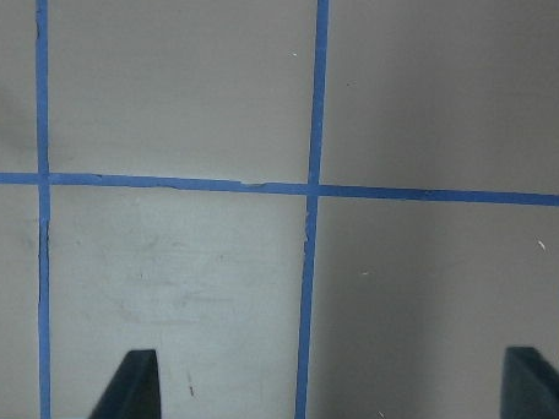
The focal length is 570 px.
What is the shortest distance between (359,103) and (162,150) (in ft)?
0.581

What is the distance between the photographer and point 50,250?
1.712ft

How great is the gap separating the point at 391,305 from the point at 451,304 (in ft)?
0.178

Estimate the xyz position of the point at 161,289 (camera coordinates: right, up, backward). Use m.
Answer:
(-0.108, -0.073, -0.522)

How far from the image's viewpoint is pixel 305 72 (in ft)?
1.629

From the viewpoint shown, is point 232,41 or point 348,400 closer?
point 232,41

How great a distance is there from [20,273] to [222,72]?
0.259m

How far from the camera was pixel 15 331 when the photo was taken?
0.532 m

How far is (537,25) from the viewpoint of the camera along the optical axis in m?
0.485

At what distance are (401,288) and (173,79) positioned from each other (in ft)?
0.898

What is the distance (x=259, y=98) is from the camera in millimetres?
500

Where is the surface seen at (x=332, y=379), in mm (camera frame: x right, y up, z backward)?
(49, -157, -526)

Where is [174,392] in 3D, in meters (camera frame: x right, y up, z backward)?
(-0.098, -0.171, -0.533)

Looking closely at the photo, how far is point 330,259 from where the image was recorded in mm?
514

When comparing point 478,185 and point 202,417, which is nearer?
point 478,185

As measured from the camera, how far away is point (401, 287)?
1.688ft

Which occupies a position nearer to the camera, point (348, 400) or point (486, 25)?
point (486, 25)

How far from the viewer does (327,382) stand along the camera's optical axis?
0.527m

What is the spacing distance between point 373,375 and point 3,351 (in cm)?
34.5

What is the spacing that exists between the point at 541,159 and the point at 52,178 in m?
0.431

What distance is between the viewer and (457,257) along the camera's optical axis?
51.0 cm
